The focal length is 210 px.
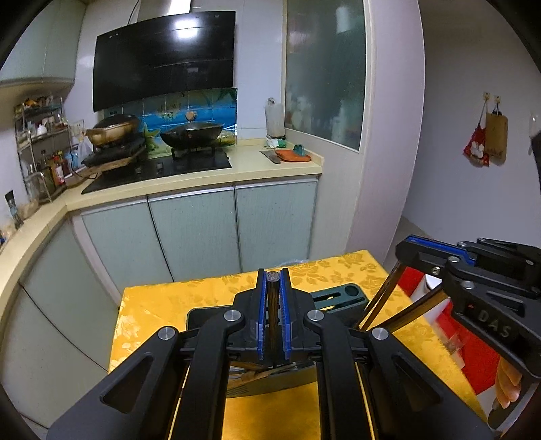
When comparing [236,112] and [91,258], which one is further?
[236,112]

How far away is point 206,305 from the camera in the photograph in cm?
39.9

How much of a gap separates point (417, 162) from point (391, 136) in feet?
4.95

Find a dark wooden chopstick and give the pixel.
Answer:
(272, 305)

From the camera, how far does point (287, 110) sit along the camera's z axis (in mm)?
1172

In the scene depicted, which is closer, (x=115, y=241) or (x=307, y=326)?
(x=307, y=326)

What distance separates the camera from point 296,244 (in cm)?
110.7

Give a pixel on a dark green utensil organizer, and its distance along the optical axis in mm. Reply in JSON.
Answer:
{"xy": [342, 296], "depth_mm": 231}

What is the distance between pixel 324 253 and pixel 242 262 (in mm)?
416

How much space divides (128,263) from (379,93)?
1.27 metres

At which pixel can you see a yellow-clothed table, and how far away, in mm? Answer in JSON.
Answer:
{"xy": [210, 291], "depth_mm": 433}

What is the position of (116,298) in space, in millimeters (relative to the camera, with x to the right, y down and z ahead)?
(-910, 435, 932)

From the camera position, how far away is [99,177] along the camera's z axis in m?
0.82

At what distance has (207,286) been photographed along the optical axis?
0.45m

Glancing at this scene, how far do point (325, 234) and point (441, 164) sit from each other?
1506 mm

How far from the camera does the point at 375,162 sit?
0.65m

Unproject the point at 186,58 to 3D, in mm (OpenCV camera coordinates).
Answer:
(-453, -899, 789)

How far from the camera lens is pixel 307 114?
95.7cm

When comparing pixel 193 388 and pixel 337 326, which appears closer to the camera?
pixel 193 388

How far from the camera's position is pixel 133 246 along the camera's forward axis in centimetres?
81.2
